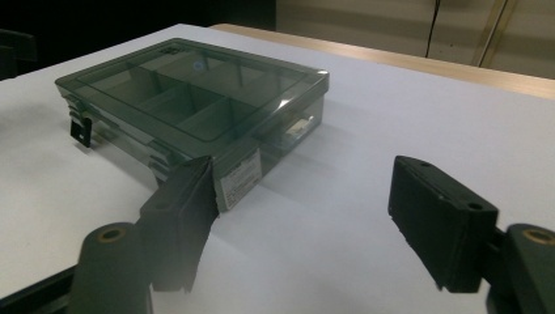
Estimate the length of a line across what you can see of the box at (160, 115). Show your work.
Real size ≈ 19.8 cm
Opposite edges: (62, 93), (294, 145)
Apparent size = √((294 − 62)² + (145 − 93)²) = 238 px
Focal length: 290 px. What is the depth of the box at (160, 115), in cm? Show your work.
Depth = focal length × real size / apparent size = 290 × 19.8 / 238 = 24.1 cm
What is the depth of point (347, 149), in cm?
22.0
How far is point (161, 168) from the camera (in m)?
0.172
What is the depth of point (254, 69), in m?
0.254
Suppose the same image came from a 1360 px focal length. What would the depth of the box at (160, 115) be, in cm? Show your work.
Depth = focal length × real size / apparent size = 1360 × 19.8 / 238 = 113.1 cm
